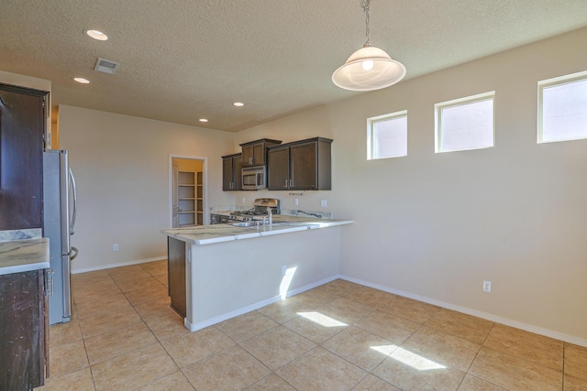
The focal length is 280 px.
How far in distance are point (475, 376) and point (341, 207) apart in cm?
255

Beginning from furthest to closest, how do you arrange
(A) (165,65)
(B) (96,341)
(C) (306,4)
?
(A) (165,65) → (B) (96,341) → (C) (306,4)

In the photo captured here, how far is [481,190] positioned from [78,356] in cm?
404

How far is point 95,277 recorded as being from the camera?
4246 millimetres

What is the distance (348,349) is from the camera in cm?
236

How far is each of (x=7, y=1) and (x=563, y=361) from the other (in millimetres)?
4955

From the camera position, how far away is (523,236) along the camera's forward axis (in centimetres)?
269

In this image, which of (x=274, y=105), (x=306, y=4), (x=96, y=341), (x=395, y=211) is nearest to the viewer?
(x=306, y=4)

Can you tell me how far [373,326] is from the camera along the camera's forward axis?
2.75 metres

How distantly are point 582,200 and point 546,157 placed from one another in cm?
46

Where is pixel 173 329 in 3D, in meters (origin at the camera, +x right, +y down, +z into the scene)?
(-1.17, 1.30, 2.69)

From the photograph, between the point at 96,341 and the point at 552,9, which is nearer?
the point at 552,9

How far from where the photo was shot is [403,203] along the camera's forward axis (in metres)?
3.53

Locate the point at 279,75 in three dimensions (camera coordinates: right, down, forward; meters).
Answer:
(-0.17, -1.42, 3.28)

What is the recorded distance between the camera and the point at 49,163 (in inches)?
108

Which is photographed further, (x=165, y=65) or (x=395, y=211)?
(x=395, y=211)

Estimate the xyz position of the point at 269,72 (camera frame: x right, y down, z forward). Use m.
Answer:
(-0.28, -1.42, 3.20)

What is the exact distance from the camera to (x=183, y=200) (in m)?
7.54

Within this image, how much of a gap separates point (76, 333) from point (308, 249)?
2.61m

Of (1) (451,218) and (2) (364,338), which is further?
(1) (451,218)

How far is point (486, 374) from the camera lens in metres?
2.04

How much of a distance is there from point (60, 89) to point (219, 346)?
12.6 feet

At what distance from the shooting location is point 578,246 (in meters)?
2.43
